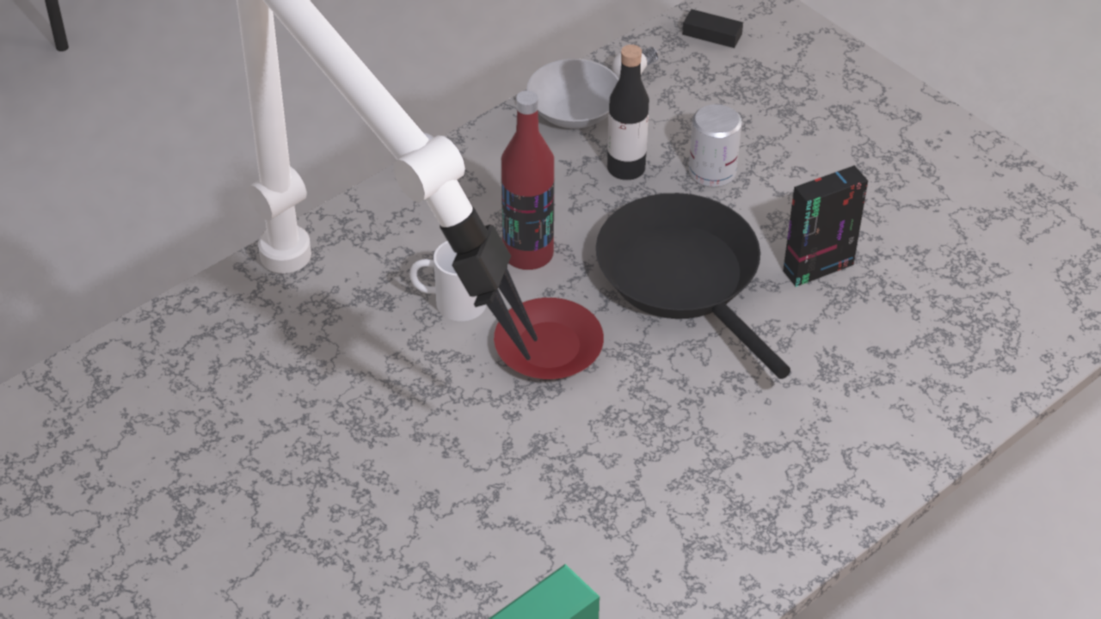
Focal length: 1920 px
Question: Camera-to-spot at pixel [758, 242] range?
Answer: 2.80 meters

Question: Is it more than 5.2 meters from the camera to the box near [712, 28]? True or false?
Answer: false

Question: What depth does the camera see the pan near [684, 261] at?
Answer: 2.83 meters

